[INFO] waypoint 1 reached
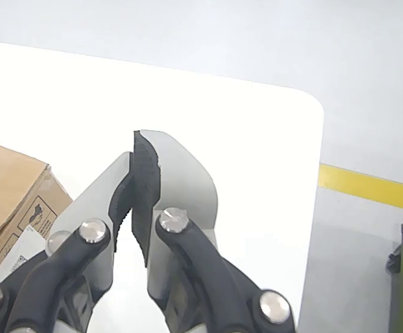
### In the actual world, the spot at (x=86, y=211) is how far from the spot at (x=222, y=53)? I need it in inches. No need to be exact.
61 in.

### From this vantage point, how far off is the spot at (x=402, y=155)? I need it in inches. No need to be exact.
48 in.

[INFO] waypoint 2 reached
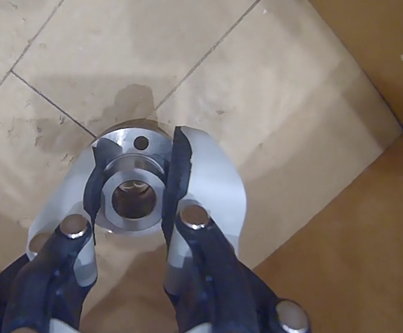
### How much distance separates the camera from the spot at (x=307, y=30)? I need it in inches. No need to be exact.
6 in.

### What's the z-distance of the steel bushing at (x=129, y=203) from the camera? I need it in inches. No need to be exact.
5 in.

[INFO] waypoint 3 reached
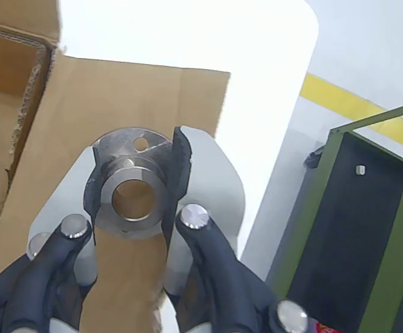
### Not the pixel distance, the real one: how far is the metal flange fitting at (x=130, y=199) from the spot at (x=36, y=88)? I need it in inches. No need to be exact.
5 in.

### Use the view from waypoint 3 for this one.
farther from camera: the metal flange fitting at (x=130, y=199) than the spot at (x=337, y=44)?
Nope.

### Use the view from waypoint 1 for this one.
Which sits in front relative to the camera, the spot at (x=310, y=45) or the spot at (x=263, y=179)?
The spot at (x=263, y=179).

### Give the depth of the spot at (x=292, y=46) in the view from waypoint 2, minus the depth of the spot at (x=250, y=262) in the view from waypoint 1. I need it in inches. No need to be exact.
-9 in.

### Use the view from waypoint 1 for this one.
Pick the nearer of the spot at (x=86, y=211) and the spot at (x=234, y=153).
The spot at (x=86, y=211).

